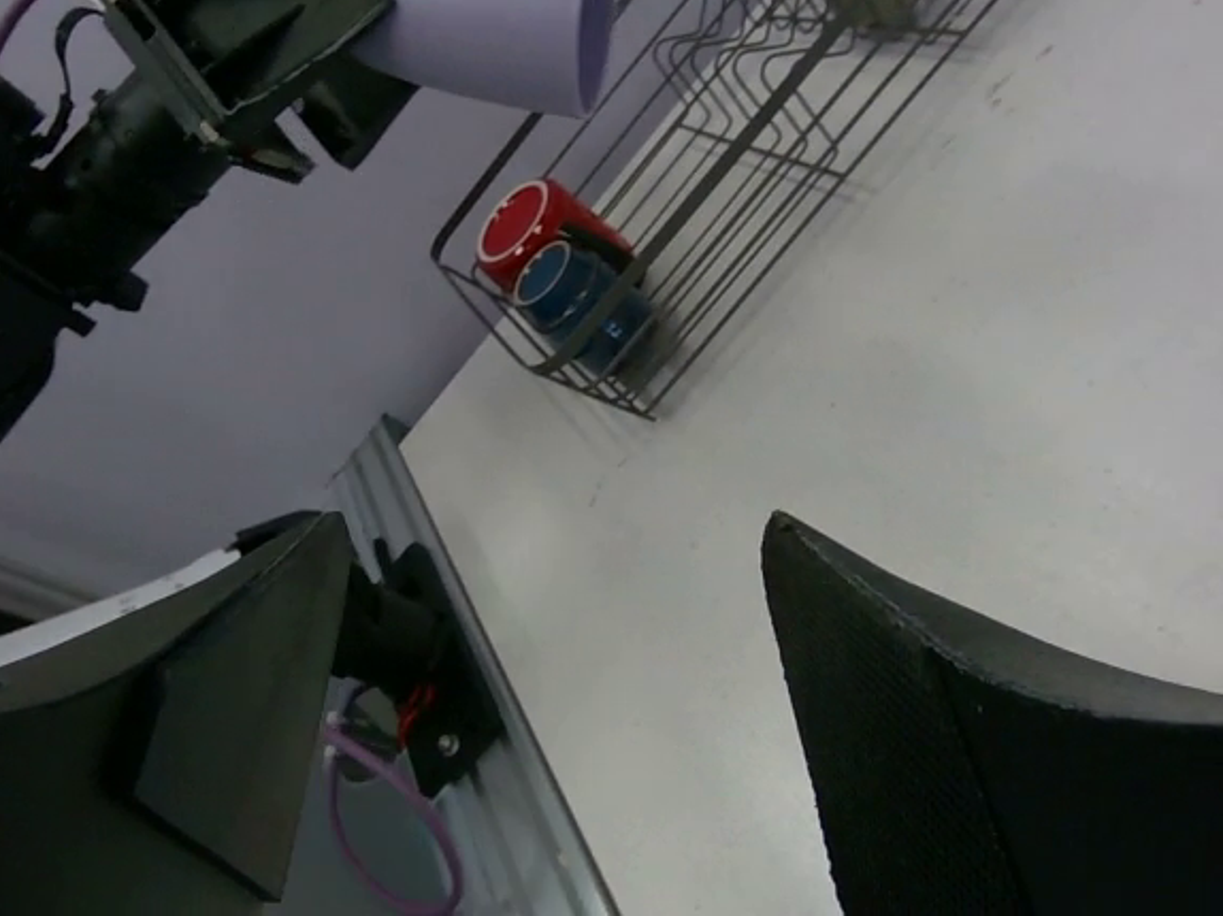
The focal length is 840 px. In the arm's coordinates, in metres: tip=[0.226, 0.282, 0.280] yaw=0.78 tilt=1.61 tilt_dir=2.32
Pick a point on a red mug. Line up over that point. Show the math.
Red mug: pixel (537, 214)
Where the gripper would land: (1063, 845)
Gap right in the picture ≈ -0.146 m
Gap up in the picture ≈ 0.397 m
Picture right, in the arm's axes = (cos(yaw), sin(yaw)) = (cos(0.78), sin(0.78)) = (0.711, 0.703)
Picture up, in the arm's axes = (-sin(yaw), cos(yaw)) = (-0.703, 0.711)
Move = gap right · picture right + gap up · picture up = -0.146 · (0.711, 0.703) + 0.397 · (-0.703, 0.711) = (-0.383, 0.180) m
Goal = tip + move = (0.226, 0.282) + (-0.383, 0.180) = (-0.157, 0.462) m
Length of the move = √((-0.383)² + 0.180²) = 0.423 m
Lined up before the move (within 0.02 m)? 0.423 ≥ 0.02, so no
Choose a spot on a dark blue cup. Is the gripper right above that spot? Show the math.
Dark blue cup: pixel (563, 282)
Where the gripper would land: (1063, 845)
Gap right in the picture ≈ -0.135 m
Gap up in the picture ≈ 0.325 m
Picture right, in the arm's axes = (cos(yaw), sin(yaw)) = (cos(0.78), sin(0.78)) = (0.711, 0.703)
Picture up, in the arm's axes = (-sin(yaw), cos(yaw)) = (-0.703, 0.711)
Move = gap right · picture right + gap up · picture up = -0.135 · (0.711, 0.703) + 0.325 · (-0.703, 0.711) = (-0.324, 0.136) m
Goal = tip + move = (0.226, 0.282) + (-0.324, 0.136) = (-0.098, 0.418) m
Length of the move = √((-0.324)² + 0.136²) = 0.351 m
Lined up (within 0.02 m)? 0.351 ≥ 0.02, so no
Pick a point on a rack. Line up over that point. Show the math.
Rack: pixel (776, 96)
Where the gripper would land: (1063, 845)
Gap right in the picture ≈ 0.024 m (as if seen from straight overhead; perspective puts the point's pixel left of the landing spot)
Gap up in the picture ≈ 0.354 m
Picture right, in the arm's axes = (cos(yaw), sin(yaw)) = (cos(0.78), sin(0.78)) = (0.711, 0.703)
Picture up, in the arm's axes = (-sin(yaw), cos(yaw)) = (-0.703, 0.711)
Move = gap right · picture right + gap up · picture up = 0.024 · (0.711, 0.703) + 0.354 · (-0.703, 0.711) = (-0.232, 0.269) m
Goal = tip + move = (0.226, 0.282) + (-0.232, 0.269) = (-0.006, 0.551) m
Length of the move = √((-0.232)² + 0.269²) = 0.355 m
Lined up before the move (within 0.02 m)? 0.355 ≥ 0.02, so no
